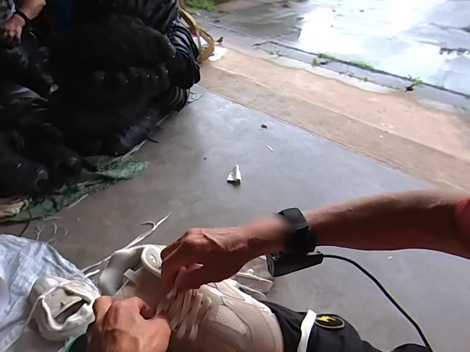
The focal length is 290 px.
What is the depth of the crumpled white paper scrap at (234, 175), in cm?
151.8
